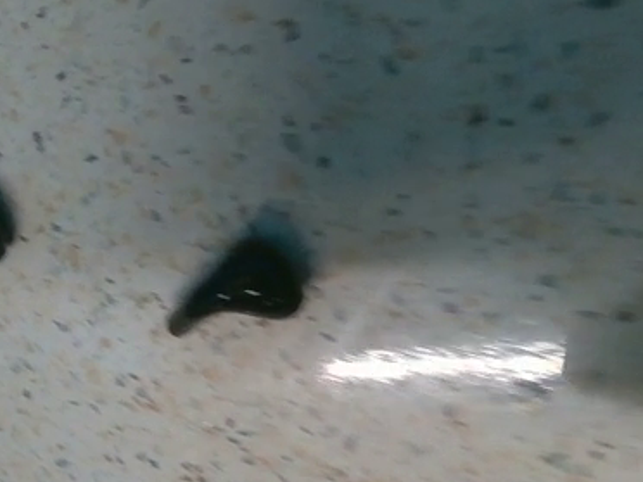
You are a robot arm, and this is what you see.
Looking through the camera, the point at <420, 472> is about 0.13 metres away.
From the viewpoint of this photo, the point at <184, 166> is 0.12 metres away.
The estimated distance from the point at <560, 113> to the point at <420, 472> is 0.07 metres.
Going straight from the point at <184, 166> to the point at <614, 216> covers 0.07 metres.
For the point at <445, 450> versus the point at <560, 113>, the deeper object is the point at <445, 450>.
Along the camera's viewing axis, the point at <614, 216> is 0.10 metres out.
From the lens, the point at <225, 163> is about 0.12 metres away.
